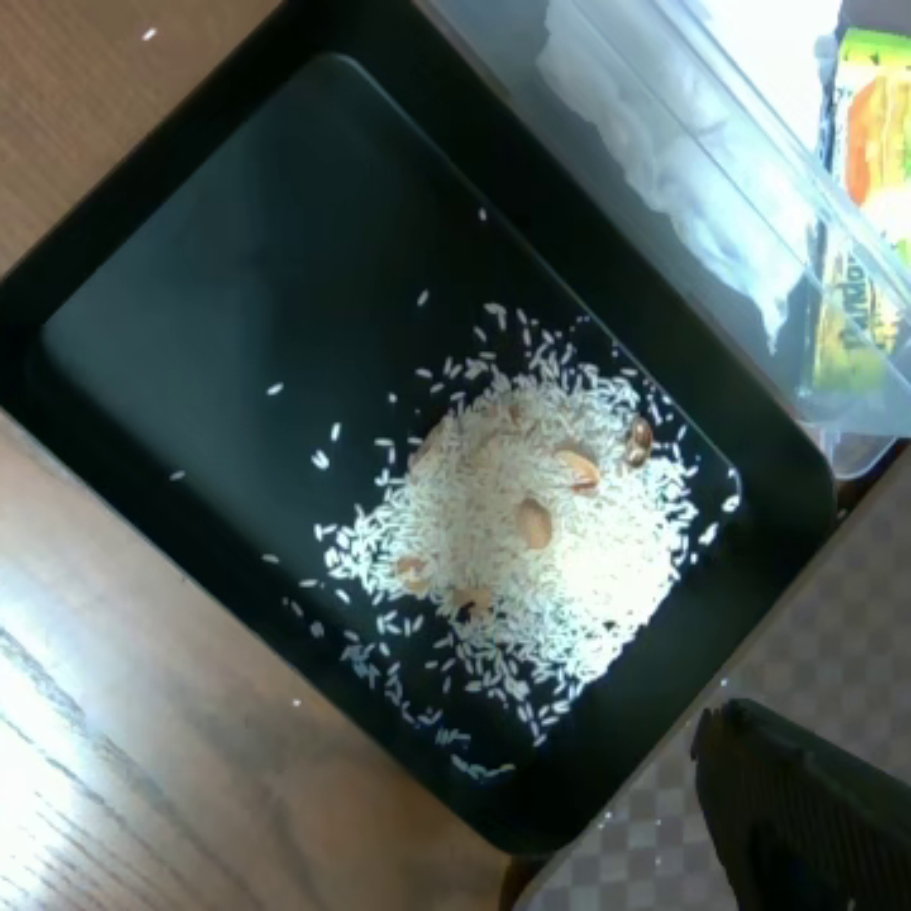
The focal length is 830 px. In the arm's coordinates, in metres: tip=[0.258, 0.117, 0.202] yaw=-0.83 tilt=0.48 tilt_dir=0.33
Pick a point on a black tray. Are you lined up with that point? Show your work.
Black tray: pixel (223, 279)
Going straight down, the gripper lands at: (213, 540)
Error right in the picture ≈ 0.004 m
Error up in the picture ≈ 0.096 m
Picture right, in the arm's axes = (cos(yaw), sin(yaw)) = (cos(-0.83), sin(-0.83)) = (0.675, -0.738)
Picture up, in the arm's axes = (-sin(yaw), cos(yaw)) = (0.738, 0.675)
Move = error right · picture right + error up · picture up = 0.004 · (0.675, -0.738) + 0.096 · (0.738, 0.675) = (0.074, 0.062) m
Goal = tip + move = (0.258, 0.117) + (0.074, 0.062) = (0.332, 0.179) m
Distance to move = √(0.074² + 0.062²) = 0.097 m
Lined up (within 0.02 m)? 0.097 ≥ 0.02, so no
